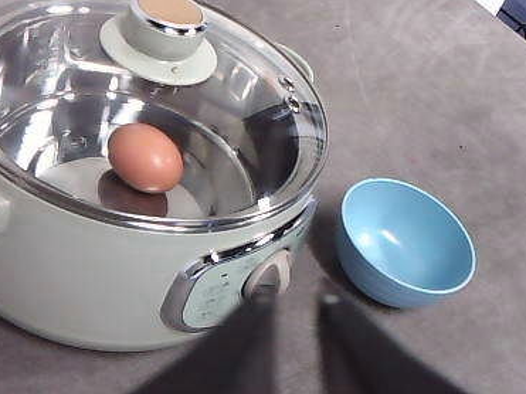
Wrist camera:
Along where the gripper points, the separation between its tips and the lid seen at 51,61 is 33.1 cm.
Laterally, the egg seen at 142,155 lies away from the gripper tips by 10.5 cm left.
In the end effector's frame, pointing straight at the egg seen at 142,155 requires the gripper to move down.
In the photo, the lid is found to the left of the gripper.
